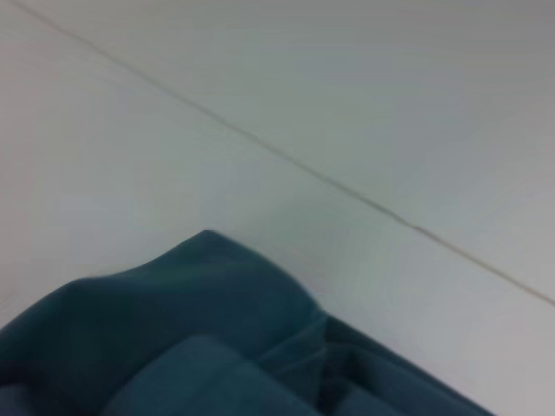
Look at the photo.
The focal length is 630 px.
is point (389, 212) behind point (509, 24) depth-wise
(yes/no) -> No.
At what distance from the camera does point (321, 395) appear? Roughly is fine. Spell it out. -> Twenty-five centimetres.
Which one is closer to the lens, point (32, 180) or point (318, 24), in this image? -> Point (32, 180).
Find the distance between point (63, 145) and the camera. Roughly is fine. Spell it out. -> Forty centimetres.
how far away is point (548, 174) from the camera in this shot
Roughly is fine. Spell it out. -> Forty centimetres.
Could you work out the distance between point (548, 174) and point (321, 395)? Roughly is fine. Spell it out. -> Twenty-three centimetres.
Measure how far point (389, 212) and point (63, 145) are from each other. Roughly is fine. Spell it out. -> Twenty-one centimetres.
